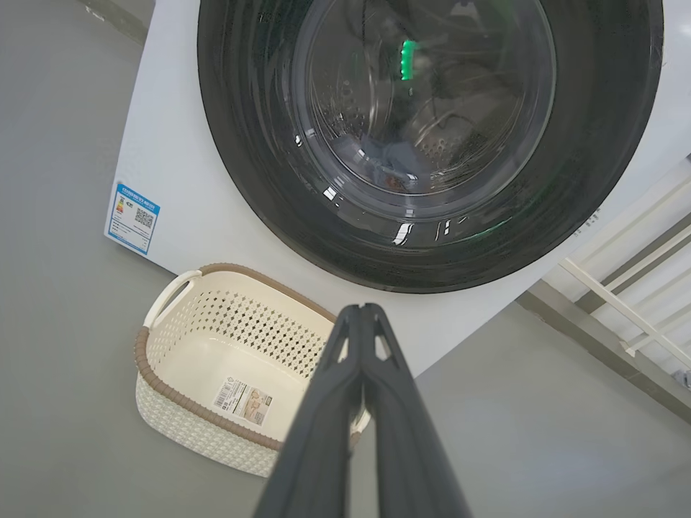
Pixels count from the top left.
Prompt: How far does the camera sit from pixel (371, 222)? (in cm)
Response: Approximately 45.3 cm

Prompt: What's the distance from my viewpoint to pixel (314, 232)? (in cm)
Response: Approximately 44.8 cm

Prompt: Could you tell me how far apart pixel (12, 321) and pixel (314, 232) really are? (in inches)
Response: Approximately 15.0 in

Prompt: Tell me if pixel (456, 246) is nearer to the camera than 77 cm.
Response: Yes

